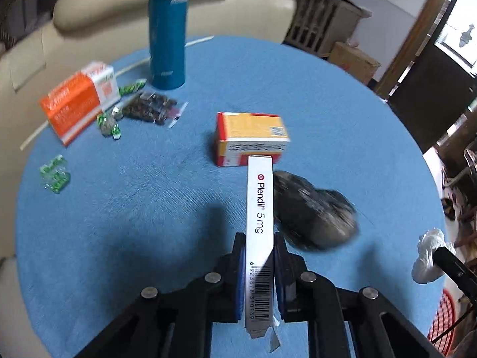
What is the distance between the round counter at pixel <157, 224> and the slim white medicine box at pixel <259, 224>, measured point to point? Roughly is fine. The slim white medicine box at pixel <259, 224> lies at a distance from the round counter at pixel <157, 224> of about 14 cm.
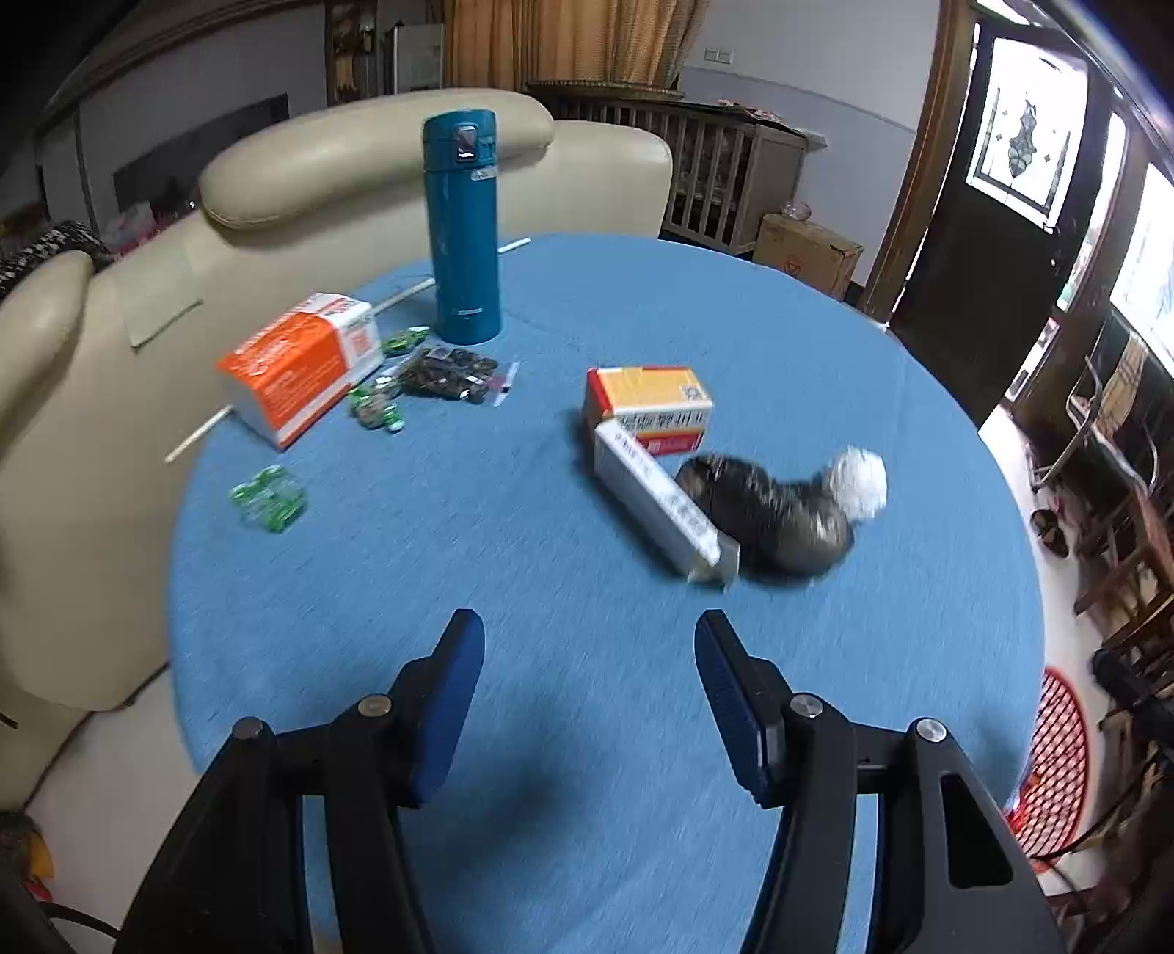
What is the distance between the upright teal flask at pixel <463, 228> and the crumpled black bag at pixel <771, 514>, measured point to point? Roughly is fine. The crumpled black bag at pixel <771, 514> lies at a distance from the upright teal flask at pixel <463, 228> of about 32 cm.
